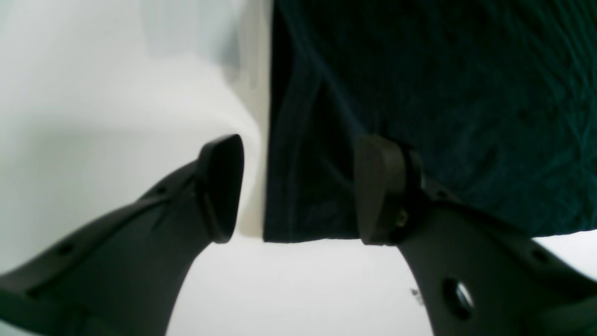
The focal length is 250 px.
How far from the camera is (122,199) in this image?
13.8 cm

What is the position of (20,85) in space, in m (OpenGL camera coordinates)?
(-0.150, 0.045, -0.131)

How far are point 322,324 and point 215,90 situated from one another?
15.5cm

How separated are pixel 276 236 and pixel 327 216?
0.033 metres

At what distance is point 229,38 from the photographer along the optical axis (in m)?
0.147

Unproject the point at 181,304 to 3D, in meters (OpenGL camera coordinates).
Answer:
(-0.069, -0.075, -0.142)

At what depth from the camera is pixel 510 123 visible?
180mm

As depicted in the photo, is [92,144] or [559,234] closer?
[92,144]

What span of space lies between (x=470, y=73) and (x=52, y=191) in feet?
0.866

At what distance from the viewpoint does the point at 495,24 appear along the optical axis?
0.579 ft

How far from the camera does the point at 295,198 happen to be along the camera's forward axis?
0.150 m

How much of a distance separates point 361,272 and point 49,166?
187 mm

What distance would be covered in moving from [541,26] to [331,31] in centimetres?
16.2

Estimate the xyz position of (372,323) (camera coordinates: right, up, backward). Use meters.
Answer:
(0.045, -0.099, -0.164)

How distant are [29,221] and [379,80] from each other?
212 mm

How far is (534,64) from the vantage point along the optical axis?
7.20 inches

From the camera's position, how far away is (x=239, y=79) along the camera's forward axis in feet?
0.485

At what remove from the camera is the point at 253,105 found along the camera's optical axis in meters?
0.149

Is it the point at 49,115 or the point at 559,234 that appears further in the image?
the point at 559,234

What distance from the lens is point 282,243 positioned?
0.500 ft
